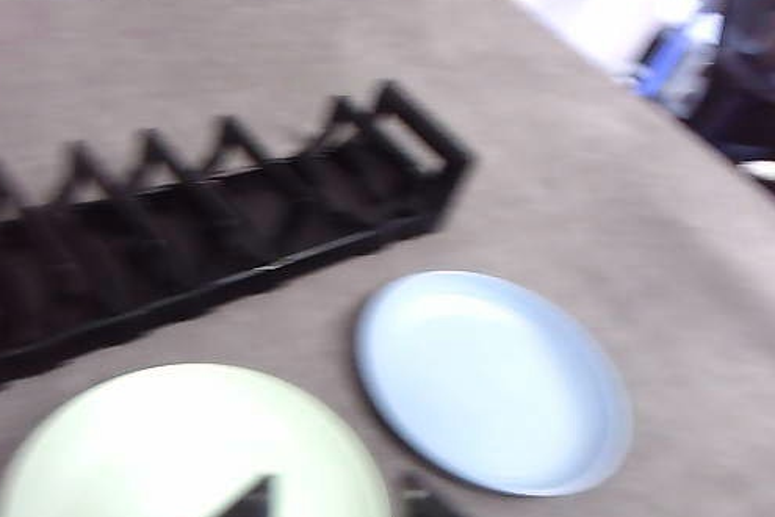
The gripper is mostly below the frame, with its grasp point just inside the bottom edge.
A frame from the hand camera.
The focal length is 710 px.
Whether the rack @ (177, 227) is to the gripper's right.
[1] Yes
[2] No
2
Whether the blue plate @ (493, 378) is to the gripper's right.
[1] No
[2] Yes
2
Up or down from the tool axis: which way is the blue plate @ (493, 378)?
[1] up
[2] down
2
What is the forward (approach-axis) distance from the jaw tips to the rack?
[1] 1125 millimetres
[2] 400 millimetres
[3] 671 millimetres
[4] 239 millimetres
2
